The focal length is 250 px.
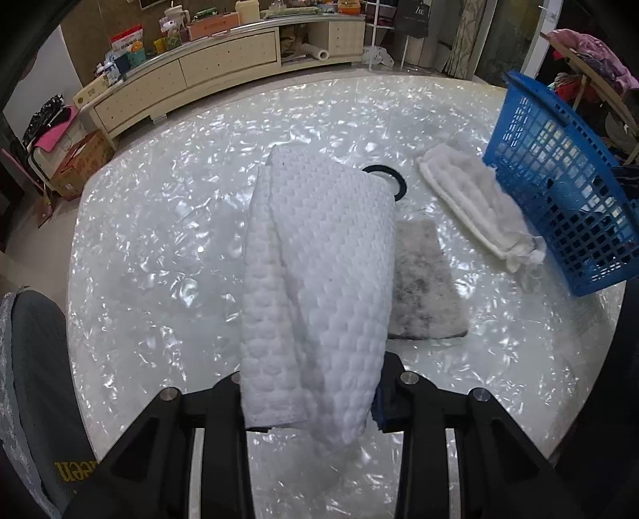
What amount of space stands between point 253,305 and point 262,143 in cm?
22.2

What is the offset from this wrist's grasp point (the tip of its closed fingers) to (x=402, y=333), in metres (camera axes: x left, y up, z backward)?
(-0.053, -0.010, -0.023)

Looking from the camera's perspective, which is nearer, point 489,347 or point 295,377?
point 295,377

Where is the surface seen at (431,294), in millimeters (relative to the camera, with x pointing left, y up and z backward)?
(-78, -19, -163)

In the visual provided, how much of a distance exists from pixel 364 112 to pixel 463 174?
15.6 centimetres

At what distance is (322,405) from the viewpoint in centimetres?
6.9

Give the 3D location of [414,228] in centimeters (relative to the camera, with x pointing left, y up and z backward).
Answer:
(-7.3, 3.1, -18.6)

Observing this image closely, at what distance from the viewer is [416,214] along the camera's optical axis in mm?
201

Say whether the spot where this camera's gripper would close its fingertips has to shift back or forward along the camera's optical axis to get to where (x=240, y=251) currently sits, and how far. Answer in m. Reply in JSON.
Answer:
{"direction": "forward", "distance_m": 0.054}

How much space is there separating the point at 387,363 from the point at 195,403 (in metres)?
0.074

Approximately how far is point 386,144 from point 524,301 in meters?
0.218

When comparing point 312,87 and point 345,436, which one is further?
point 312,87

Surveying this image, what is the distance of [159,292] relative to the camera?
0.555 ft

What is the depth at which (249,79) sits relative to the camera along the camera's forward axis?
104.8 cm

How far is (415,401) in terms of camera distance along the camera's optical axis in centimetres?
6.6

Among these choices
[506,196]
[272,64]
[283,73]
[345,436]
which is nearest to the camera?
[345,436]

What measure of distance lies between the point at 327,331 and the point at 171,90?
147.1 centimetres

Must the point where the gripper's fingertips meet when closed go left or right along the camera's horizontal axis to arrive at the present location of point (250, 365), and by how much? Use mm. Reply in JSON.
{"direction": "left", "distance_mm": 23}

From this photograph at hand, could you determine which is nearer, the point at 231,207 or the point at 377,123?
the point at 231,207

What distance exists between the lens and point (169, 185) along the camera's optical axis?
0.217 metres

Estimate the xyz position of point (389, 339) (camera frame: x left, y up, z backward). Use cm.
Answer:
(-4.6, -5.0, -16.0)

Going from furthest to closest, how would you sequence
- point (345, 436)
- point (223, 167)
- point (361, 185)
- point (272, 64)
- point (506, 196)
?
point (272, 64), point (223, 167), point (506, 196), point (361, 185), point (345, 436)

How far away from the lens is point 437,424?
2.13 inches

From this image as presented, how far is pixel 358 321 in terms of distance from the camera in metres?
0.084

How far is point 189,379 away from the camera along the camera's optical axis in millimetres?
143

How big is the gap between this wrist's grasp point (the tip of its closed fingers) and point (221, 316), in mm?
80

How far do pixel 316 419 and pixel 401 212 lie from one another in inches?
7.02
